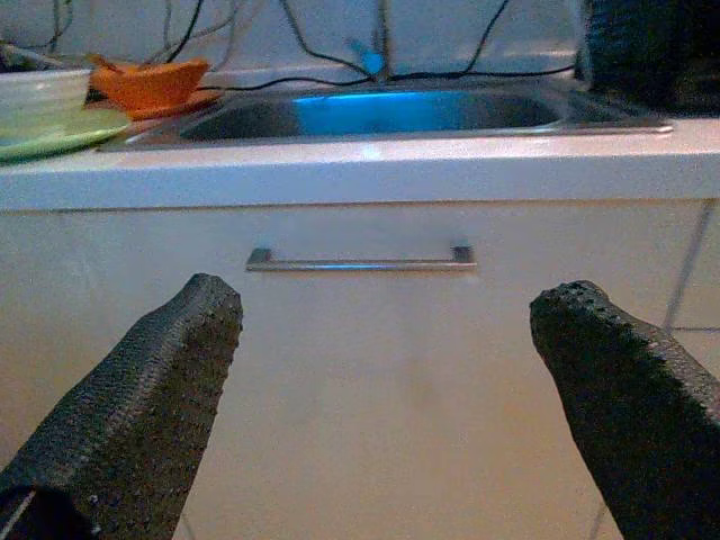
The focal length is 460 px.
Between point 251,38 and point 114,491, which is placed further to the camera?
point 251,38

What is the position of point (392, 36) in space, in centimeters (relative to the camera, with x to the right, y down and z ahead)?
(5.9, -39.9, 78.4)

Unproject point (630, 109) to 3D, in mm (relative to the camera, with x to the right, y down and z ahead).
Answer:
(286, -164, 470)

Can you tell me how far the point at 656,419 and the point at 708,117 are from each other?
483 mm

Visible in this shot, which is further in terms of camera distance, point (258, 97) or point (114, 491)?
point (258, 97)

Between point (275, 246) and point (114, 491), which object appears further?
point (275, 246)

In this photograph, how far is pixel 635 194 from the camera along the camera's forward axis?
1.120 ft

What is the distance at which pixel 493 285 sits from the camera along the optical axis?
15.65 inches

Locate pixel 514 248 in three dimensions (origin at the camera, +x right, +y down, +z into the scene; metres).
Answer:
(0.131, -0.015, 0.377)

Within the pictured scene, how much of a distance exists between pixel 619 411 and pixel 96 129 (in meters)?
0.524

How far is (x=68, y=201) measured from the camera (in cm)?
39.5

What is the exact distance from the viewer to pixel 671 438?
0.064m

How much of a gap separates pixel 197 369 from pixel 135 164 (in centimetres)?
36.9

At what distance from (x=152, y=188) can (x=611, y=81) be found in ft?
1.786

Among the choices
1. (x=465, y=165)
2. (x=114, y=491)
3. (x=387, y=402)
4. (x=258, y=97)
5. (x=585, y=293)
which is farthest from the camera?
(x=258, y=97)

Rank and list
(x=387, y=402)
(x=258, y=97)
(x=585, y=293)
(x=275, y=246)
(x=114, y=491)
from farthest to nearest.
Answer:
1. (x=258, y=97)
2. (x=387, y=402)
3. (x=275, y=246)
4. (x=585, y=293)
5. (x=114, y=491)

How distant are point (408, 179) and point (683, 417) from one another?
301 mm

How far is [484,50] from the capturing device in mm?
773

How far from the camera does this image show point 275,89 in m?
0.822

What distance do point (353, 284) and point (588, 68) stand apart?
450 millimetres

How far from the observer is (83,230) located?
1.349 feet

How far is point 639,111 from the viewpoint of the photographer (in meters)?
0.457

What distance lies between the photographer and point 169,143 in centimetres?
44.9
